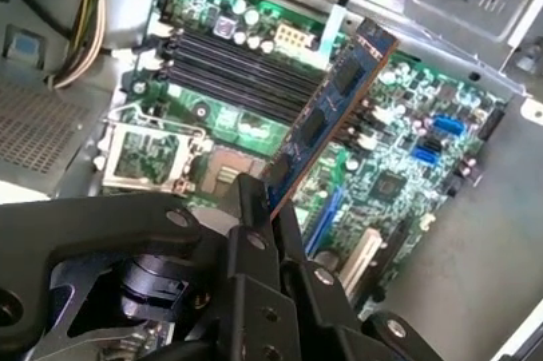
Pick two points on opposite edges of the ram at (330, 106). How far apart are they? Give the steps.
True size ≈ 5.1 cm
Edge pixels: (267, 199), (383, 29)
Apparent size = √((383 - 267)² + (199 - 29)²) = 206 px
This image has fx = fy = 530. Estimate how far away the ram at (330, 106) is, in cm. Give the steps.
Distance = focal length · true size / apparent size = 530 · 5.1 / 206 = 13.1 cm
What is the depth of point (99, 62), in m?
0.347
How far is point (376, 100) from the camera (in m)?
0.350
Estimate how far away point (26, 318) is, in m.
0.069
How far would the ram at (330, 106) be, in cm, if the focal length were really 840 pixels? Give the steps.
Distance = focal length · true size / apparent size = 840 · 5.1 / 206 = 20.8 cm
